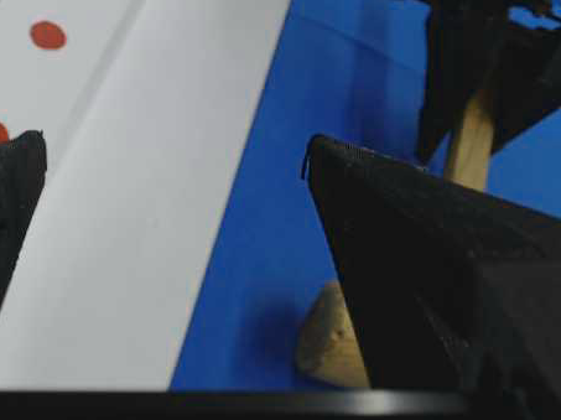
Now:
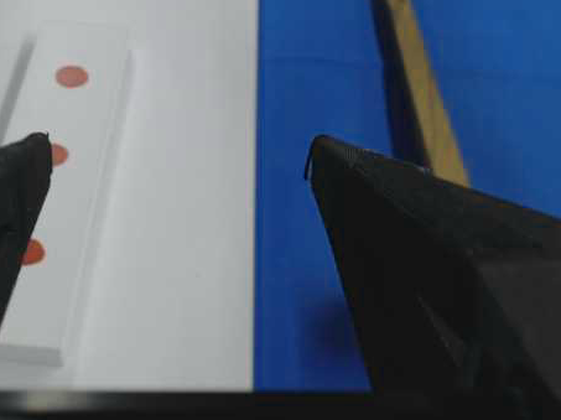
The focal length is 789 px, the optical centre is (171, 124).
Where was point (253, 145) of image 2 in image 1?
[256, 105]
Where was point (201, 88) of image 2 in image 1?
[222, 21]
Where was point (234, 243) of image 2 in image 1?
[207, 205]
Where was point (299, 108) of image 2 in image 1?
[313, 81]
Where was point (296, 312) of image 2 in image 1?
[246, 301]
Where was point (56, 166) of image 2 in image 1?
[48, 52]
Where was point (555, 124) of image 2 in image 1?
[548, 194]
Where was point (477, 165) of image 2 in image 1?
hidden
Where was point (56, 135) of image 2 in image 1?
[58, 16]
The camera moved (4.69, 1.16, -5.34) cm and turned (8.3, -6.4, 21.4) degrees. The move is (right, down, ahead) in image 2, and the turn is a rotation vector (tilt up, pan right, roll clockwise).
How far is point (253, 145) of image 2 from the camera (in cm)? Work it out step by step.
Match in image 1: (256, 105)
Lens distortion: small
Corrected for the turn = (256, 105) rotated by (-8.3, 6.4, -21.4) degrees = (353, 171)
Shift in x = 353 − 253 = 100 px
Pixels from centre = 353 − 171 = 182 px
Depth = (focal length × move right − pixels from centre × move ahead) / shift = (789 × 4.69 − 182 × (-5.34)) / 100 = (3700.41 − (-971.88)) / 100 = 4672.29 / 100 = 46.7 cm
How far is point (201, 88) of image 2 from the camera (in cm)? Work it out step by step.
Match in image 1: (222, 21)
Lens distortion: small
Corrected for the turn = (222, 21) rotated by (-8.3, 6.4, -21.4) degrees = (288, 105)
Shift in x = 288 − 201 = 87 px
Pixels from centre = 288 − 171 = 117 px
Depth = (focal length × move right − pixels from centre × move ahead) / shift = (789 × 4.69 − 117 × (-5.34)) / 87 = (3700.41 − (-624.78)) / 87 = 4325.19 / 87 = 49.7 cm
